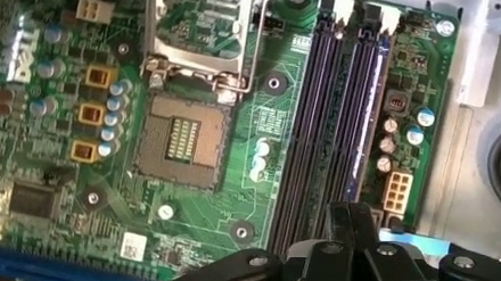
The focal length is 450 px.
Q1. For the open processor socket, is its width over 8.2 cm? Answer yes or no.
A1. No.

Q2. Compute the depth of the motherboard in camera coordinates.
A2. 21.7 cm.

Q3. How far is the motherboard seen at (68, 176) from the open processor socket seen at (187, 134)?
A3. 6.2 cm.

